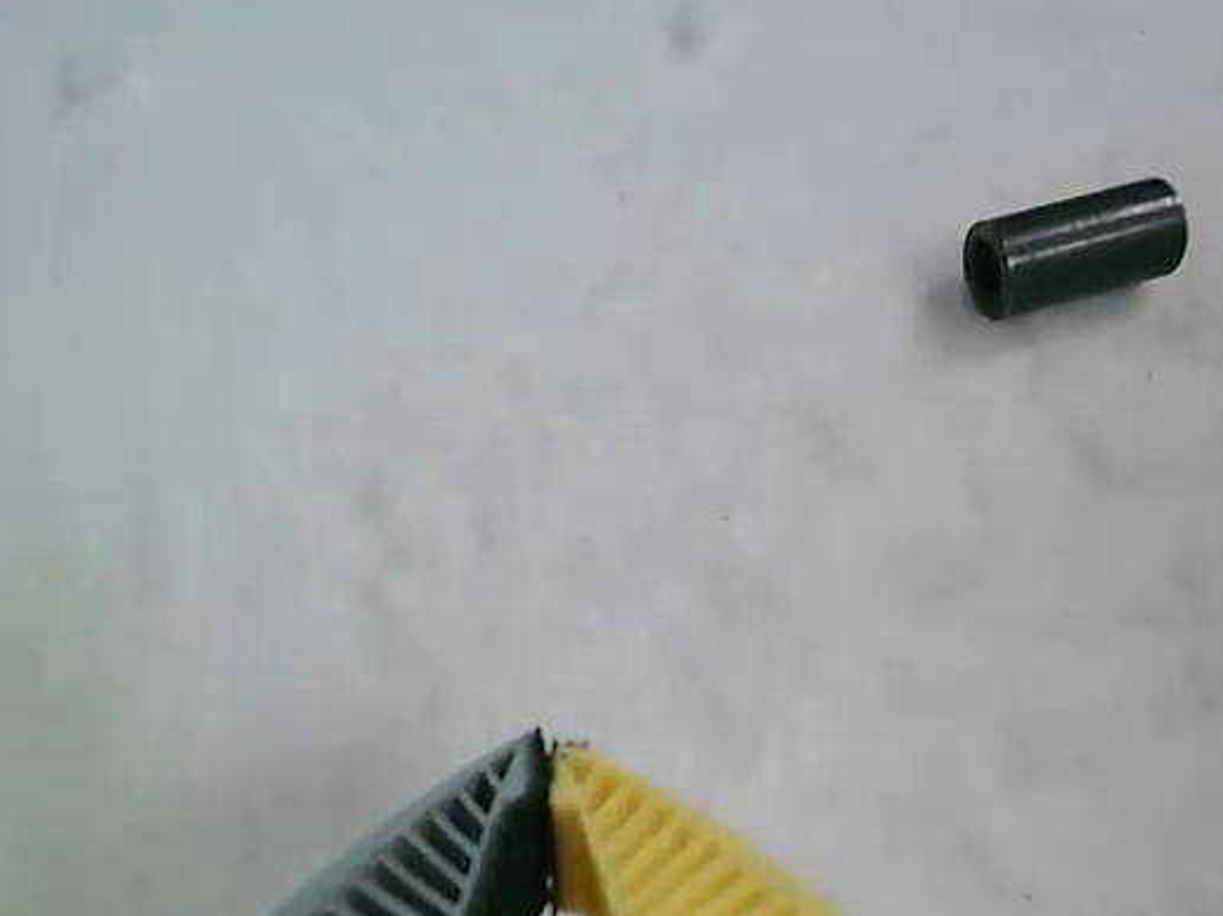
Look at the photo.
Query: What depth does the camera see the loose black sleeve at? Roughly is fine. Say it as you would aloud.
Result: nineteen centimetres
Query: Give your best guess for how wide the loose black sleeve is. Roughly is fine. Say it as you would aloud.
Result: two centimetres
